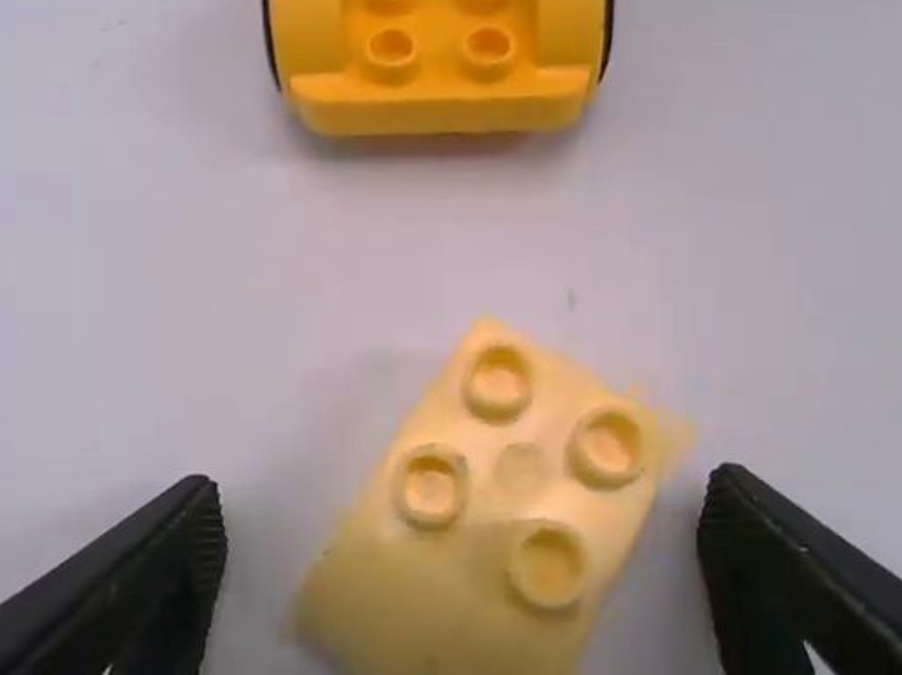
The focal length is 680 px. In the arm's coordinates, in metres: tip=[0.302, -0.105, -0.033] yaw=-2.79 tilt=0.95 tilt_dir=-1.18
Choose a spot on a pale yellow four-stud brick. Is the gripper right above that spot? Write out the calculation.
Pale yellow four-stud brick: pixel (513, 475)
Spot straight below the gripper: (452, 510)
Error right in the picture ≈ 0.009 m
Error up in the picture ≈ 0.003 m
Picture right, in the arm's axes = (cos(yaw), sin(yaw)) = (cos(-2.79), sin(-2.79)) = (-0.939, -0.344)
Picture up, in the arm's axes = (-sin(yaw), cos(yaw)) = (0.344, -0.939)
Move = error right * picture right + error up * picture up = 0.009 * (-0.939, -0.344) + 0.003 * (0.344, -0.939) = (-0.007, -0.006) m
New position = tip + move = (0.302, -0.105) + (-0.007, -0.006) = (0.295, -0.111) m
Distance to move = sqrt((-0.007)^2 + (-0.006)^2) = 0.009 m
Lined up (within 0.02 m)? 0.009 < 0.02, so yes
